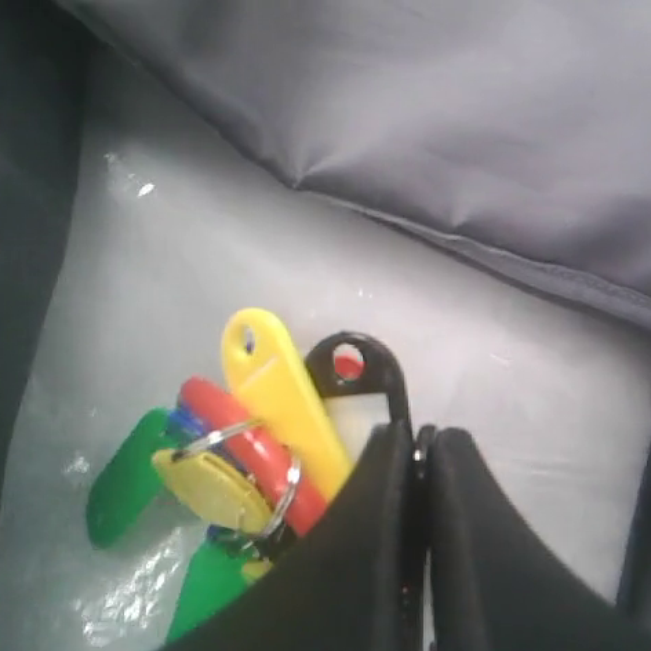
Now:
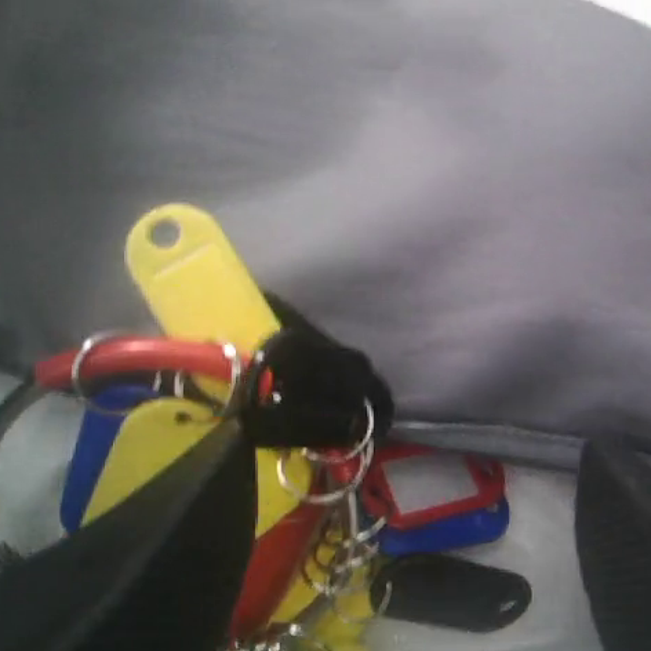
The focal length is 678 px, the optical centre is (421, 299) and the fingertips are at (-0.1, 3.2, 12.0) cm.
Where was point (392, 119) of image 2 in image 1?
[529, 24]
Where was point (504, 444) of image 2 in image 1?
[581, 290]
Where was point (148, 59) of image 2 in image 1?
out of view
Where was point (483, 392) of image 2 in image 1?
[579, 244]
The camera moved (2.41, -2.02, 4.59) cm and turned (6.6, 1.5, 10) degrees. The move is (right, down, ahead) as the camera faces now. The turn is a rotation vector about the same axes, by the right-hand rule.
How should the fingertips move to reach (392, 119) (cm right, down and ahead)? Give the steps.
In image 1: (529, 24)
Lens distortion: small
With the camera's turn undone = (529, 24) rotated by (-6.6, -1.5, -10) degrees = (466, 99)
Parallax in x = 466 − 392 = 74 px
Pixels from centre = 466 − 421 = 45 px
Depth = (focal length × move right − pixels from centre × move ahead) / parallax = (678 × 2.41 − 45 × 4.59) / 74 = (1633.98 − 206.55) / 74 = 1427.43 / 74 = 19.3 cm
Right of the camera = (x − centre x) × depth / focal length = (392 − 421) × 19.3 / 678 = -0.8 cm
Down from the camera = (y − centre y) × depth / focal length = (119 − 299) × 19.3 / 678 = -5.1 cm
From the fingertips = (right, down, depth) − fingertips = (-0.8, -5.1, 19.3) − (-0.1, 3.2, 12.0) = (-0.7, -8.3, 7.3) cm
Is that point where the fingertips would close? no
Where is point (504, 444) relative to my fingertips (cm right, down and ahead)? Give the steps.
In image 1: (581, 290)
Lens distortion: small
With the camera's turn undone = (581, 290) rotated by (-6.6, -1.5, -10) degrees = (566, 342)
Parallax in y = 342 − 444 = -102 px
Pixels from centre = 342 − 299 = 43 px
Depth = (focal length × move down − pixels from centre × move ahead) / parallax = (678 × (-2.02) − 43 × 4.59) / (-102) = (-1369.56 − 197.37) / (-102) = -1566.93 / (-102) = 15.4 cm
Right of the camera = (x − centre x) × depth / focal length = (504 − 421) × 15.4 / 678 = 1.9 cm
Down from the camera = (y − centre y) × depth / focal length = (444 − 299) × 15.4 / 678 = 3.3 cm
From the fingertips = (right, down, depth) − fingertips = (1.9, 3.3, 15.4) − (-0.1, 3.2, 12.0) = (2.0, 0.1, 3.4) cm
Is that point where the fingertips would close? no
